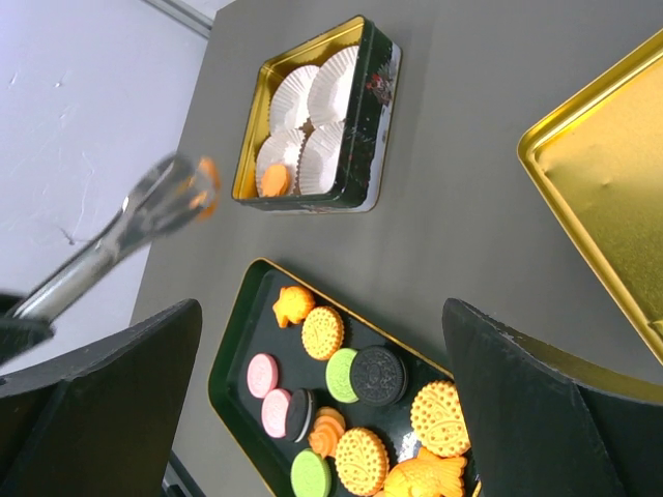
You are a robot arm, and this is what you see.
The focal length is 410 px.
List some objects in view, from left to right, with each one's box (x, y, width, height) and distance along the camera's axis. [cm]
dark green baking tray: [208, 259, 243, 238], 46.7 cm
rectangular metal tin: [232, 16, 169, 196], 35.6 cm
gold metal tray: [232, 17, 133, 183], 42.3 cm
pink round cookie: [247, 353, 32, 46], 42.1 cm
white paper cupcake liner: [256, 129, 49, 68], 46.1 cm
pink round cookie: [261, 388, 30, 50], 39.7 cm
white paper cupcake liner: [269, 65, 50, 70], 46.4 cm
orange fish-shaped cracker: [272, 286, 43, 42], 39.5 cm
black sandwich cookie: [285, 388, 32, 54], 35.0 cm
green round cookie: [290, 449, 42, 48], 34.3 cm
white paper cupcake liner: [298, 123, 46, 72], 41.2 cm
round yellow cracker: [301, 306, 43, 54], 36.8 cm
white paper cupcake liner: [308, 46, 50, 81], 41.0 cm
green round cookie: [325, 348, 33, 56], 34.3 cm
round yellow cracker: [336, 428, 52, 68], 30.8 cm
black sandwich cookie: [350, 346, 57, 61], 30.8 cm
round yellow cracker: [410, 381, 60, 77], 27.3 cm
gold metal tray: [518, 31, 145, 331], 24.6 cm

